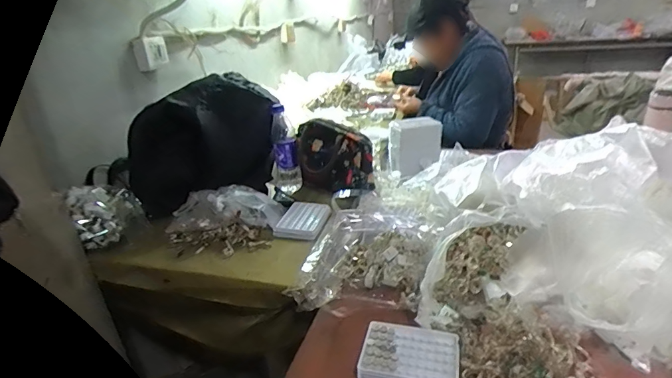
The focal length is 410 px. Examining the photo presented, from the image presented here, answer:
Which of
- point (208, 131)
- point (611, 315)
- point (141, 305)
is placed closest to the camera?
point (611, 315)

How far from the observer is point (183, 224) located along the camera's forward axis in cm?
94.9

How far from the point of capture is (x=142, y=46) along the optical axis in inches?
50.21

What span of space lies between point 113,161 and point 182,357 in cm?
60.5

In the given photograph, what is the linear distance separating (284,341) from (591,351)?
1.752 ft

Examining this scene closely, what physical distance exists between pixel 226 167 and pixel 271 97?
9.04 inches

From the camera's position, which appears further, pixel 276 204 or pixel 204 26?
pixel 204 26

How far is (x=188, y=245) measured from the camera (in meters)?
0.87

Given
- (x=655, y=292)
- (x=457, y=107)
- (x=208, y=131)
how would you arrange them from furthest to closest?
(x=457, y=107) > (x=208, y=131) > (x=655, y=292)

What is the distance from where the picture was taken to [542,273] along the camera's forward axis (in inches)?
24.82

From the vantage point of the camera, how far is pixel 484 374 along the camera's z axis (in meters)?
0.53

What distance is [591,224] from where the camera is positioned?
479 mm

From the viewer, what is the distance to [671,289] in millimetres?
481

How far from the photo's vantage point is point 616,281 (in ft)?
1.91

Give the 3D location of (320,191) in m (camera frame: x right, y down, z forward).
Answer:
(-0.041, 0.008, 1.053)

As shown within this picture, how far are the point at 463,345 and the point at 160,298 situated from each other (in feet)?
2.02

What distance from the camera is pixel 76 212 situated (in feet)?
2.88

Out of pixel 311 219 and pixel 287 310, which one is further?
pixel 311 219

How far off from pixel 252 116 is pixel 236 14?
3.355 feet

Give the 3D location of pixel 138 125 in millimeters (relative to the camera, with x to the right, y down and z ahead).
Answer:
(-556, -180, 1141)

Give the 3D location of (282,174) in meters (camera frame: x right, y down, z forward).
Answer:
(-0.145, -0.041, 1.099)

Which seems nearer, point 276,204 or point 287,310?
point 287,310

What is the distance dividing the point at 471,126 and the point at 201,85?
97.8cm
